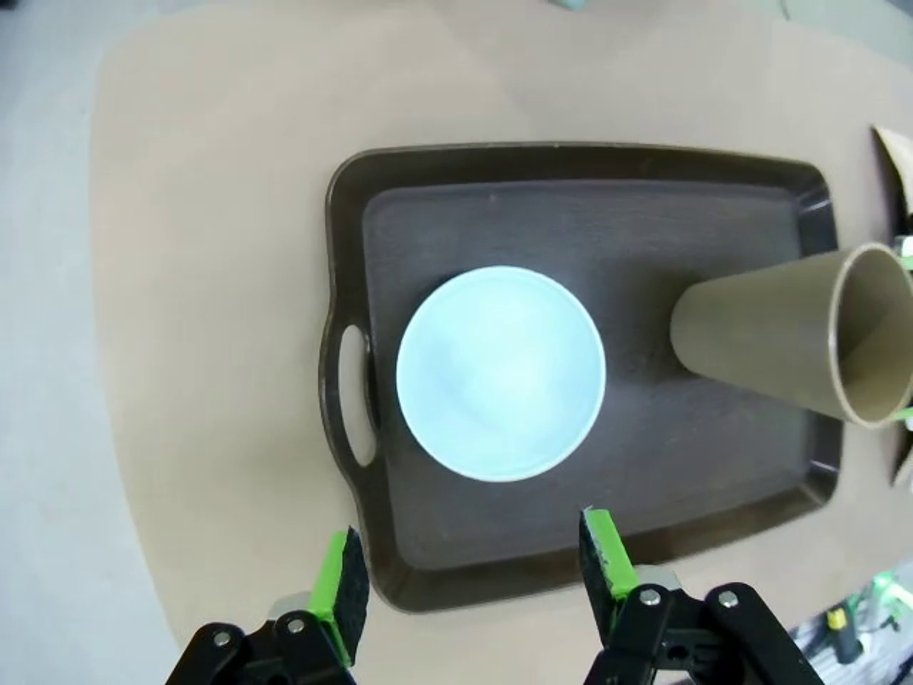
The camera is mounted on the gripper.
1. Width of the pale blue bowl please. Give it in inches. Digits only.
4.5
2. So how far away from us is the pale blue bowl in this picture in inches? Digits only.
12.1
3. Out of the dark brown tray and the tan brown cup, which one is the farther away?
dark brown tray
